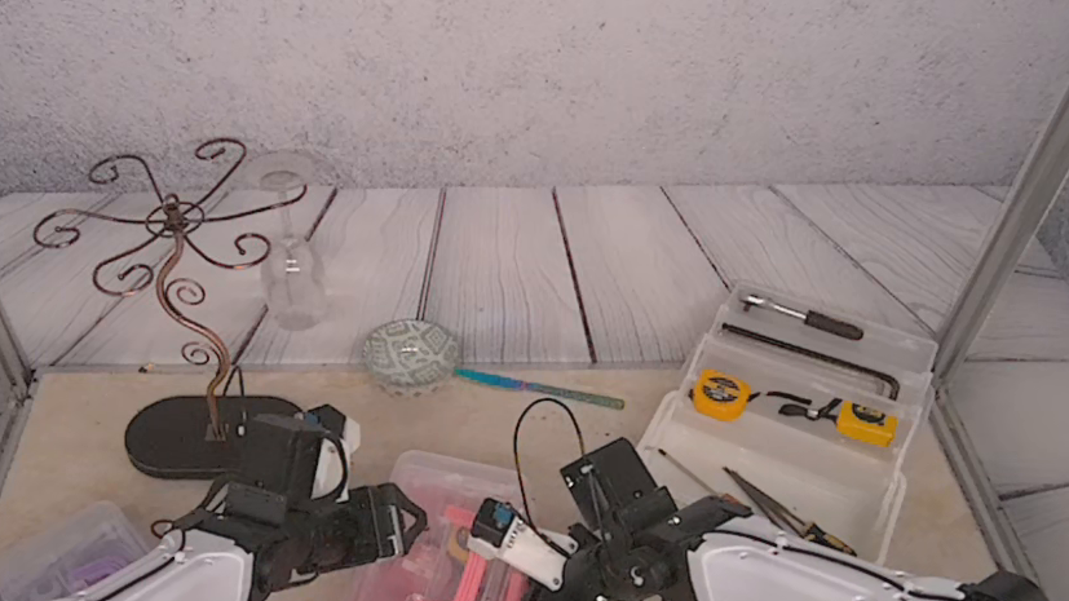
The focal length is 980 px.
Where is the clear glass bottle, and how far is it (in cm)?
(295, 281), 106.4 cm
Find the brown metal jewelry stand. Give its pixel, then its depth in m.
(210, 432), 1.144 m
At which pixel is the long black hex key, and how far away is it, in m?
(893, 383), 1.060 m
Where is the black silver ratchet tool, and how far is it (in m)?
(749, 300), 1.140 m
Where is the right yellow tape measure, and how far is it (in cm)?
(883, 433), 103.5 cm
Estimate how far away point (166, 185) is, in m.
1.074
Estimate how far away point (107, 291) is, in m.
0.843
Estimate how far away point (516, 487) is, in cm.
82.6
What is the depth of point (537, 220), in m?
1.113
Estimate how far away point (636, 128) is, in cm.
102.6
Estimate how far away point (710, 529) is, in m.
0.688
